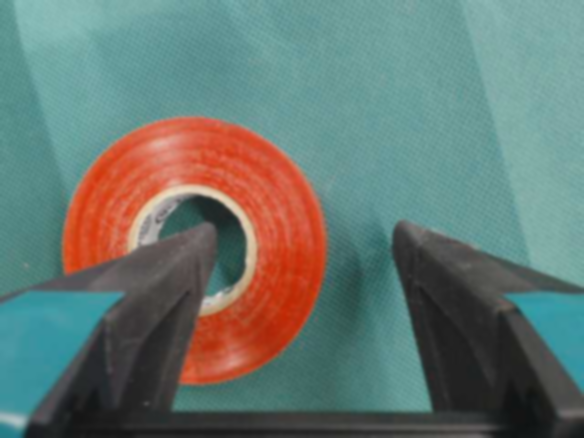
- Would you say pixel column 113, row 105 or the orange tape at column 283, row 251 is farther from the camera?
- pixel column 113, row 105
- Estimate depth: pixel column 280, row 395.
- 0.174 m
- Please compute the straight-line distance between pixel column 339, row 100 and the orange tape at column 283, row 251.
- 0.049 m
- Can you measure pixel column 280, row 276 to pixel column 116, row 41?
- 0.089 m
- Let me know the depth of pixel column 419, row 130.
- 0.168 m
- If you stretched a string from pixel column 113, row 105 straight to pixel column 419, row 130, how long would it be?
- 0.092 m
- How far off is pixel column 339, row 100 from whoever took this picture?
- 0.170 m
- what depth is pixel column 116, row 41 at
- 0.177 m
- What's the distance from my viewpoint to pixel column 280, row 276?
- 0.153 m
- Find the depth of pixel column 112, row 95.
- 0.178 m
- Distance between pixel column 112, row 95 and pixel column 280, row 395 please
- 0.104 m
